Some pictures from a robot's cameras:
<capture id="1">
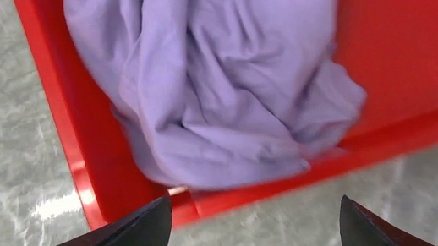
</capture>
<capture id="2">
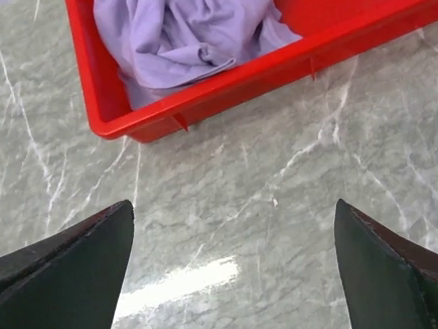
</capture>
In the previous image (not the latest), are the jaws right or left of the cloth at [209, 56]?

right

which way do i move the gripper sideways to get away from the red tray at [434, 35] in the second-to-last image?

left

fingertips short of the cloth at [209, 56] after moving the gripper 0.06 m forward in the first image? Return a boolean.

true

